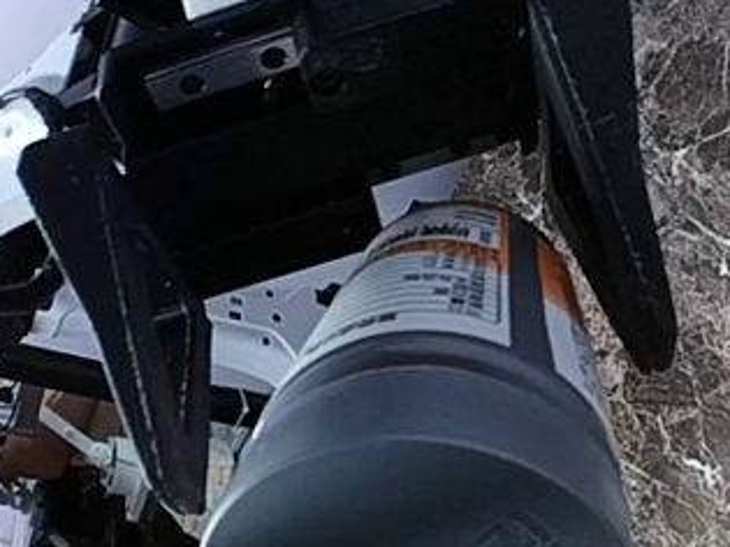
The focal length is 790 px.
(1) If you measured straight from the point at (177, 304) to the point at (200, 237) with a ruler, what would you get? Use cm.
Solution: about 2.5 centimeters
(2) In three-dimensional space, how far apart are the point at (5, 124) and the point at (571, 429)? Use cm.
Solution: about 30.8 centimeters
(3) Could you check which is nearer to the camera, the point at (200, 237) or the point at (5, 124)?
Solution: the point at (200, 237)
